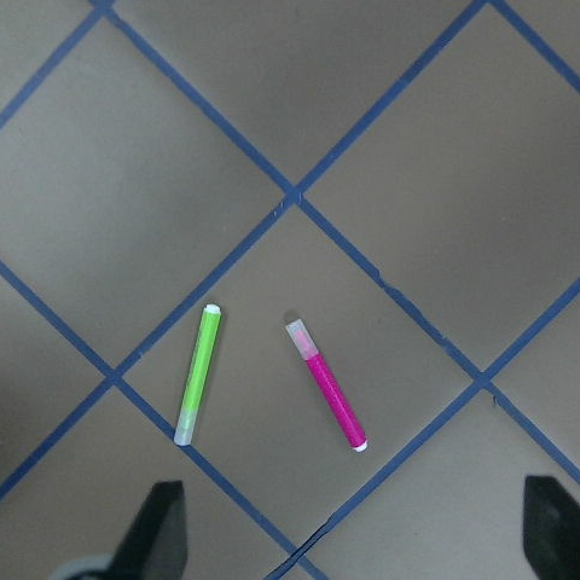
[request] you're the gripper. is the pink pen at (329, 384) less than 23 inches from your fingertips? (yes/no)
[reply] yes
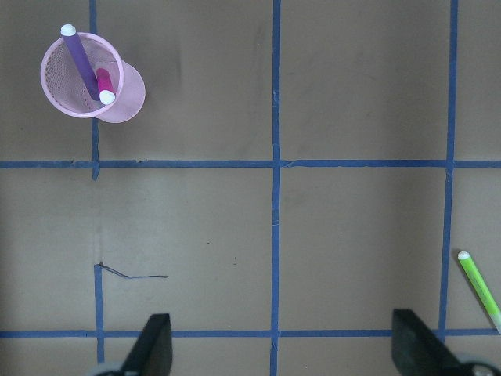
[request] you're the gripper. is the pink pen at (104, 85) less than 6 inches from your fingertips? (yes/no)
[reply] no
